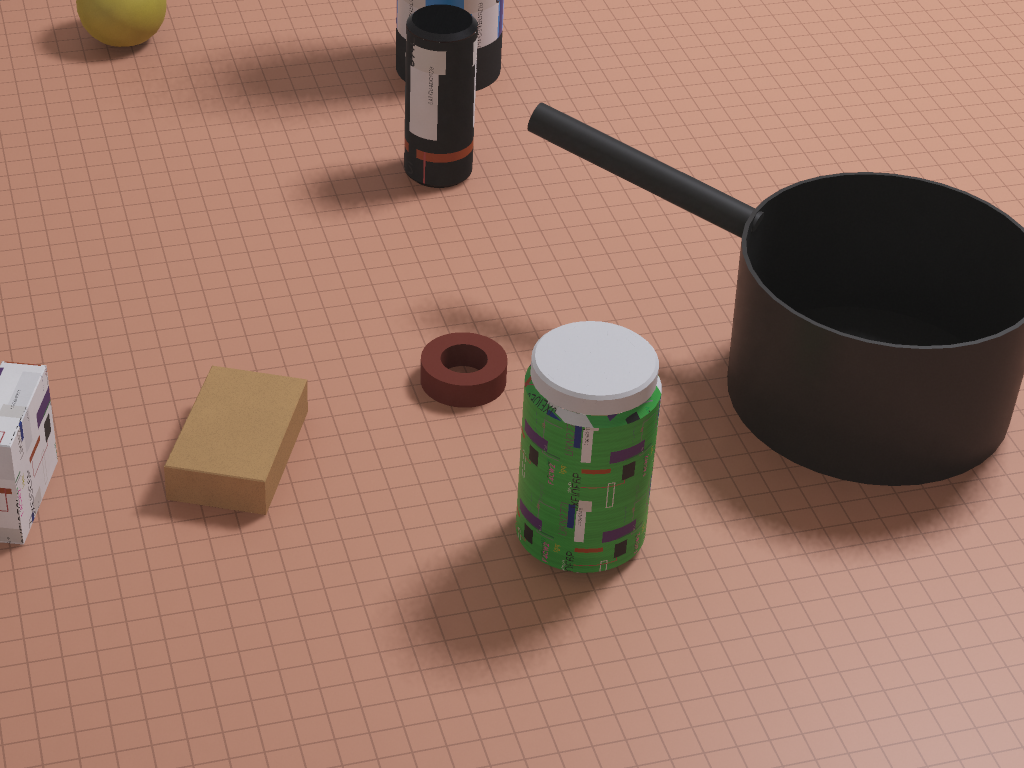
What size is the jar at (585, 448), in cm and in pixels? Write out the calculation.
Real size ≈ 15.4 cm
Edges: (572, 571), (600, 322)
Apparent size = √((600 − 572)² + (571 − 322)²) = 251 px
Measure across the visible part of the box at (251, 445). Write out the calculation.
Real size ≈ 7.0 cm
Edges: (186, 419), (287, 460)
Apparent size = √((287 − 186)² + (460 − 419)²) = 109 px
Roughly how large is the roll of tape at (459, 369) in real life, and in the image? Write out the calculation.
Real size ≈ 5.7 cm
Edges: (421, 367), (506, 372)
Apparent size = √((506 − 421)² + (372 − 367)²) = 85 px
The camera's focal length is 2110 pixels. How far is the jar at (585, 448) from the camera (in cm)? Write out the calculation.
Depth = focal length × real size ÷ apparent size = 2110 × 15.4 ÷ 251 = 129.5 cm
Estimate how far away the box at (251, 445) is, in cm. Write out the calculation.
Depth = focal length × real size ÷ apparent size = 2110 × 7.0 ÷ 109 = 135.5 cm
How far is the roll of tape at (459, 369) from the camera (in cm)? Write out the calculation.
Depth = focal length × real size ÷ apparent size = 2110 × 5.7 ÷ 85 = 141.5 cm
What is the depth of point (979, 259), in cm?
145.0
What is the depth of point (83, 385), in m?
1.415
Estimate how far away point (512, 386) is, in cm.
143.4
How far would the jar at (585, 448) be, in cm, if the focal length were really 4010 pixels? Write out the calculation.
Depth = focal length × real size ÷ apparent size = 4010 × 15.4 ÷ 251 = 246.0 cm
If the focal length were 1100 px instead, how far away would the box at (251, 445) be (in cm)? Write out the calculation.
Depth = focal length × real size ÷ apparent size = 1100 × 7.0 ÷ 109 = 70.6 cm
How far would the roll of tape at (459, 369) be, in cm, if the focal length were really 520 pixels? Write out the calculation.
Depth = focal length × real size ÷ apparent size = 520 × 5.7 ÷ 85 = 34.9 cm
